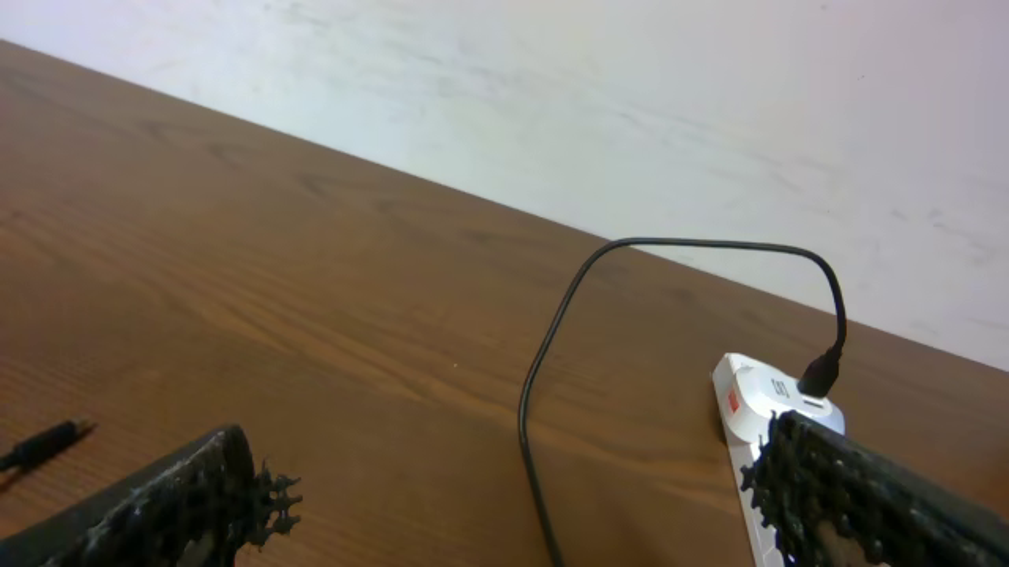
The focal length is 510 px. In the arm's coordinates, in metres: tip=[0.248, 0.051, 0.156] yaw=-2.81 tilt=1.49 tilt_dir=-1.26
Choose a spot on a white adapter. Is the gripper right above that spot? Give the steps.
White adapter: at (759, 392)
Going straight down, the gripper lands: below the image
Offset right in the image ≈ 0.195 m
Offset up in the image ≈ 0.187 m
Image right, in the arm's axes = (cos(yaw), sin(yaw)) = (cos(-2.81), sin(-2.81)) = (-0.946, -0.326)
Image up, in the arm's axes = (-sin(yaw), cos(yaw)) = (0.326, -0.946)
Move = offset right × image right + offset up × image up = 0.195 × (-0.946, -0.326) + 0.187 × (0.326, -0.946) = (-0.124, -0.240) m
New position = tip + move = (0.248, 0.051) + (-0.124, -0.240) = (0.124, -0.189) m
Length of the move = √((-0.124)² + (-0.240)²) = 0.270 m
Lined up (within 0.02 m)? 0.270 ≥ 0.02, so no
